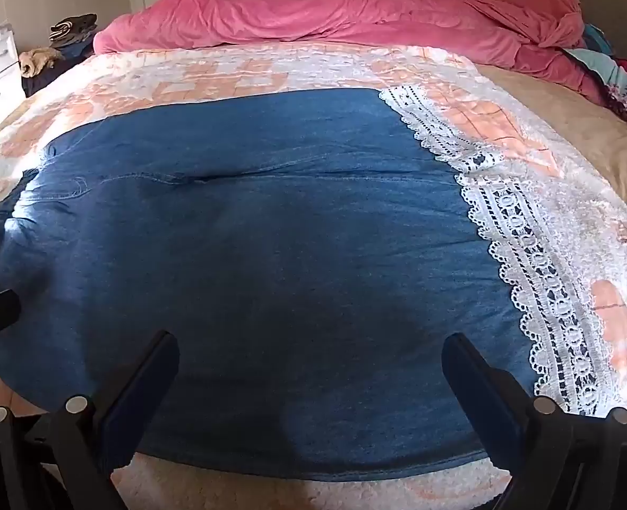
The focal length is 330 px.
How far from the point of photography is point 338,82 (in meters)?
0.432

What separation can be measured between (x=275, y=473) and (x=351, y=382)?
55 millimetres

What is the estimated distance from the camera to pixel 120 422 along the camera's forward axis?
64 mm

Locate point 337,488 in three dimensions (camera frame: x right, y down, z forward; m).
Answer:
(0.010, 0.101, 0.114)

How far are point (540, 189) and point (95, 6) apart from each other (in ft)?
10.802

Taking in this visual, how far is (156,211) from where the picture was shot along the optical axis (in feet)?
0.700

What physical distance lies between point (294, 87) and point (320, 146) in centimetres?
19.1

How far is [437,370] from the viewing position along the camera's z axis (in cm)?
14.3

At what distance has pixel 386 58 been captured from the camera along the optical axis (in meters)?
0.558

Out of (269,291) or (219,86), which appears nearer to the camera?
(269,291)

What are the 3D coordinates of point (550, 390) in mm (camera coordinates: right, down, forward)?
(124, 72, 126)

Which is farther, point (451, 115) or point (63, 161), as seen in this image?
point (451, 115)

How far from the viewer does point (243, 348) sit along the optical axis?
0.152 m

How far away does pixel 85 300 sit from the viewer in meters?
0.165

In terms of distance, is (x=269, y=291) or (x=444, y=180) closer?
(x=269, y=291)

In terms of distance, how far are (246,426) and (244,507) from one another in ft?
0.131

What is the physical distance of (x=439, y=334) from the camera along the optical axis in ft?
0.509

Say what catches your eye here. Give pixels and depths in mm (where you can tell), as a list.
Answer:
- pink duvet (339,18): 663 mm
- lace hems (526,258)
